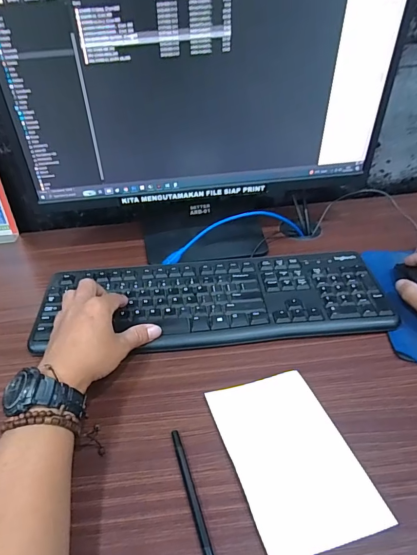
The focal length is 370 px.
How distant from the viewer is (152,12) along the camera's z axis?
0.446 m

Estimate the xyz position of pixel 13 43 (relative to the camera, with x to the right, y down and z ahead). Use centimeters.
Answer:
(-22.4, -26.5, 44.1)

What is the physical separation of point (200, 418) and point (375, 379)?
191mm

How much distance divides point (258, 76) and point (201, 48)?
7.9 cm

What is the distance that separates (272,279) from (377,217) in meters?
0.282

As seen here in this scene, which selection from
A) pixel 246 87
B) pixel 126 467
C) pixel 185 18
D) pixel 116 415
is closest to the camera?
pixel 126 467

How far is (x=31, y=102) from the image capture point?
47.7 centimetres

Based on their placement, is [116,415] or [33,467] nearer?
[33,467]

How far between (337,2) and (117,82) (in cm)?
26.6

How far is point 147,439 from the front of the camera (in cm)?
34.2

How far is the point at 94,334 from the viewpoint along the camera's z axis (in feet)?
1.167

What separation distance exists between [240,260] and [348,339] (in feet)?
0.588

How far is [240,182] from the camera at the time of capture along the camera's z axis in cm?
57.5

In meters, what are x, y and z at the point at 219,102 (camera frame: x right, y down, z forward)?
(0.012, -0.225, 0.515)

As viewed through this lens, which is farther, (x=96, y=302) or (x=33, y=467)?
(x=96, y=302)

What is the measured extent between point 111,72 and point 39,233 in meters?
0.323

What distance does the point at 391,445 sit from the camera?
1.115 ft

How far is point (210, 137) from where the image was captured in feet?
1.766

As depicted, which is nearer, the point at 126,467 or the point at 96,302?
the point at 126,467

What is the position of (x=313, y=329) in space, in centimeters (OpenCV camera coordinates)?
(12.3, 6.4, 44.5)

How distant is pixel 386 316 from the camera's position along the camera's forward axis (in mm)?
449

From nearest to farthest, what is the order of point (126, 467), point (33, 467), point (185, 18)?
point (33, 467), point (126, 467), point (185, 18)

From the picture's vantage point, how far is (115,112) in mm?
500
